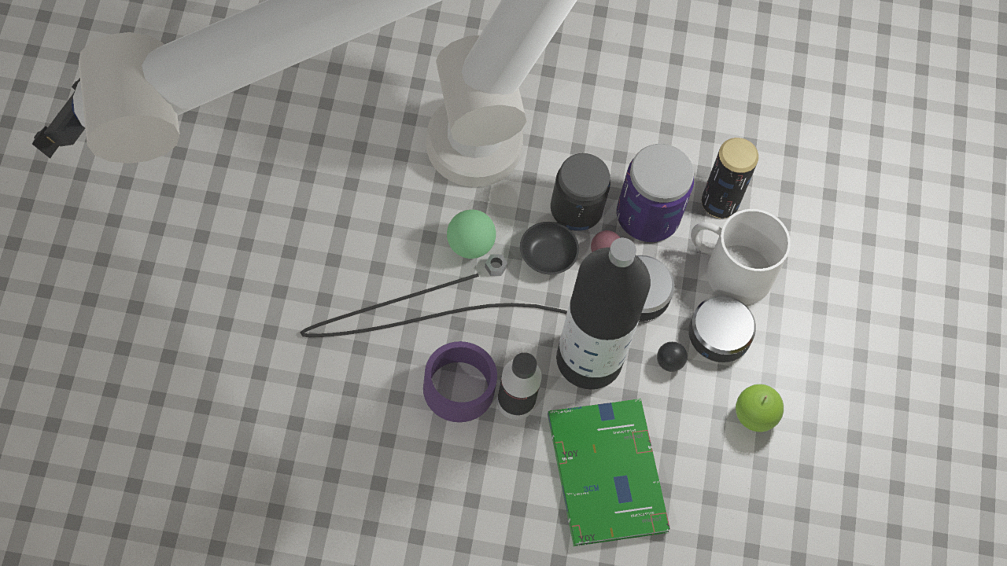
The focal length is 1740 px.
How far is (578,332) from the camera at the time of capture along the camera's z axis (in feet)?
6.99

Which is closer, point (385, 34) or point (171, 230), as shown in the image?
point (171, 230)

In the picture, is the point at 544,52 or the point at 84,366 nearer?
the point at 84,366

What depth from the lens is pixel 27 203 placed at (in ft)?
7.58

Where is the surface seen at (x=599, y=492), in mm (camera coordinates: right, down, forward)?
(121, 263, 2181)

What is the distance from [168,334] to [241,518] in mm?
269

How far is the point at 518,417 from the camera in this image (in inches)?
87.43

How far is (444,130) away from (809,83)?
54.1 centimetres

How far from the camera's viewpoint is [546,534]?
2163mm

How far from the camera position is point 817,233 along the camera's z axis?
238.7 cm

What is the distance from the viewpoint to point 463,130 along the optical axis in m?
2.25

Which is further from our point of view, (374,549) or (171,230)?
(171,230)

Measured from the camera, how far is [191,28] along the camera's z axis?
2452mm

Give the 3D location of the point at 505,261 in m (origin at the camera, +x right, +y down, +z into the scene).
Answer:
(0.003, -0.029, 2.313)

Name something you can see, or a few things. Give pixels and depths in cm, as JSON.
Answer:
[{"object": "ball", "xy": [672, 356], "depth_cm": 224.4}, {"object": "bowl", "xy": [549, 248], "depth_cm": 233.8}]

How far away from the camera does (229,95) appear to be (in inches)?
94.83

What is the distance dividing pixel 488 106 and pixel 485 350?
1.022 feet

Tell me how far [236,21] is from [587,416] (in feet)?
2.25
